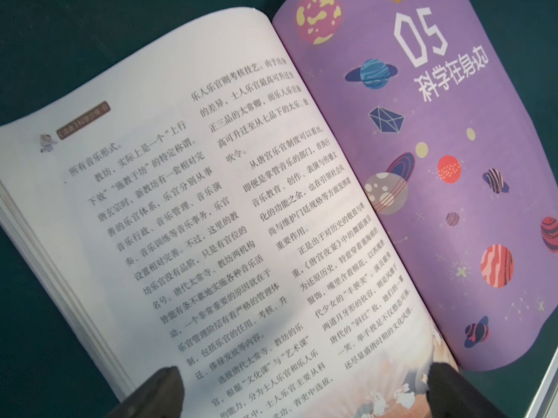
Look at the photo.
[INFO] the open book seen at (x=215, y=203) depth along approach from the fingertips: 0.06 meters
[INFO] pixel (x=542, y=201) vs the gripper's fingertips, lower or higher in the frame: Higher
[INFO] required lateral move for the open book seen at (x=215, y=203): Left
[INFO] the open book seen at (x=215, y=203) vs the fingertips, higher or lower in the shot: Higher
